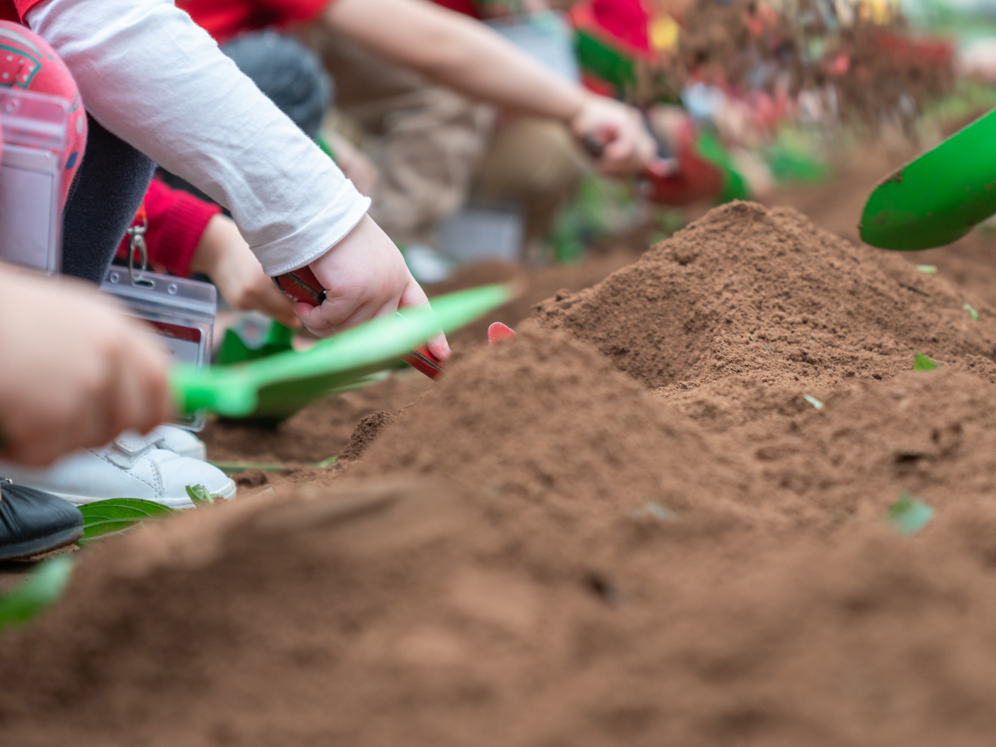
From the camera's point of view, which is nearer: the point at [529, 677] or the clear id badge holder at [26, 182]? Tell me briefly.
The point at [529, 677] is closer.

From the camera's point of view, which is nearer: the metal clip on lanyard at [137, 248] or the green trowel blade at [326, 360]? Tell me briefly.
The green trowel blade is closer.

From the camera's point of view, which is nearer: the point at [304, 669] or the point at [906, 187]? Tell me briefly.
The point at [304, 669] is closer.

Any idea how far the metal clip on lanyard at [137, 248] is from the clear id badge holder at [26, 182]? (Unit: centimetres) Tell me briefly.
I get 23.2 cm.

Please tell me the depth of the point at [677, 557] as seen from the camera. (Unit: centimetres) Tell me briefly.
Roughly 58.4 cm from the viewpoint.

